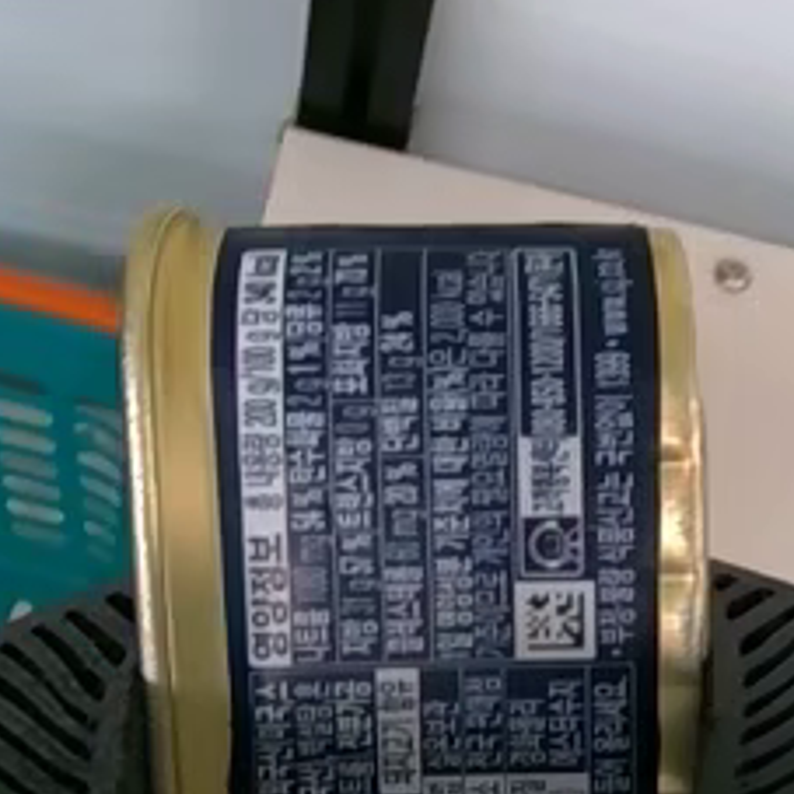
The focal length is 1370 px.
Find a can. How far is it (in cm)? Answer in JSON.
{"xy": [421, 442], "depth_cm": 11.1}
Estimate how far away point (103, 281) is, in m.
0.68
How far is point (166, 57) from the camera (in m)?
0.54
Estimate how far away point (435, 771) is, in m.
0.12
